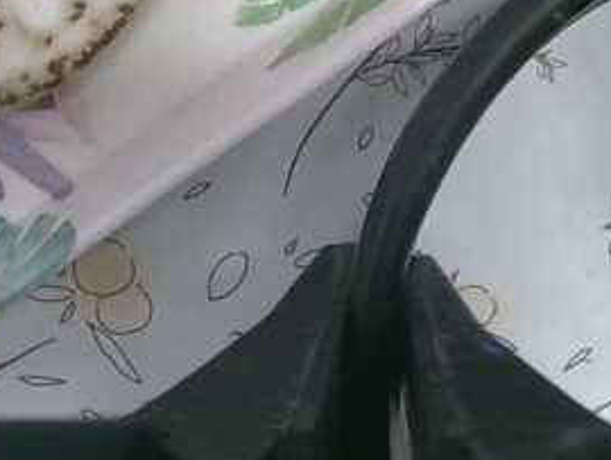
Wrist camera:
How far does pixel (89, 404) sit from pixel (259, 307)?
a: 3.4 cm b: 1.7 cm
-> a
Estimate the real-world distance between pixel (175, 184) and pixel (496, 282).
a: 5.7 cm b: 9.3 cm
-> a
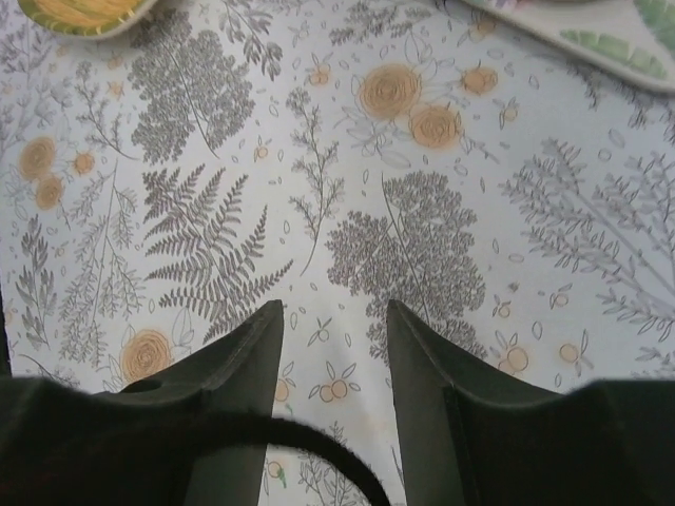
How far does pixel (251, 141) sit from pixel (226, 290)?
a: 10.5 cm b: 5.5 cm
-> a
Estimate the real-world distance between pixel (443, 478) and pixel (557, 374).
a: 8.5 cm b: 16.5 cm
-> b
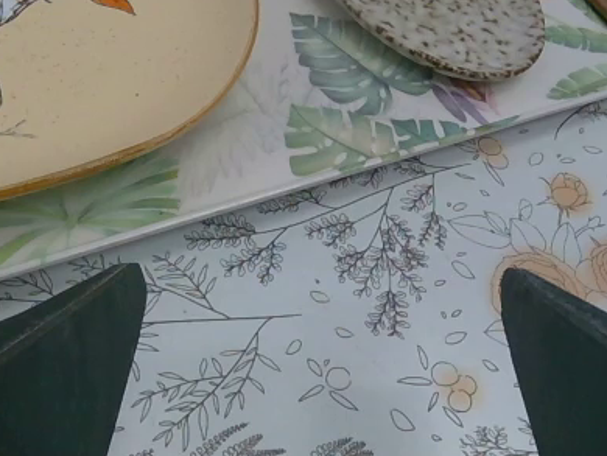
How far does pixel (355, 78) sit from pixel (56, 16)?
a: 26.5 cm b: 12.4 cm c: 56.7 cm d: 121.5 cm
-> b
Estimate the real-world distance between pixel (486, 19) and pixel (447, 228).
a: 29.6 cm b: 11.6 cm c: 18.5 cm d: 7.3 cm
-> b
